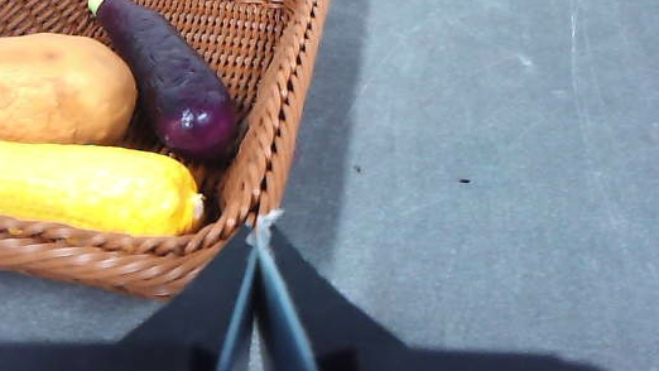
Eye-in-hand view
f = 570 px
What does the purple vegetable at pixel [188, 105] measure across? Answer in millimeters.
32 mm.
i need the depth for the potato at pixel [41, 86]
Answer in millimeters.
241 mm.
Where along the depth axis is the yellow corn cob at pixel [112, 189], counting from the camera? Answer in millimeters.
213 mm.
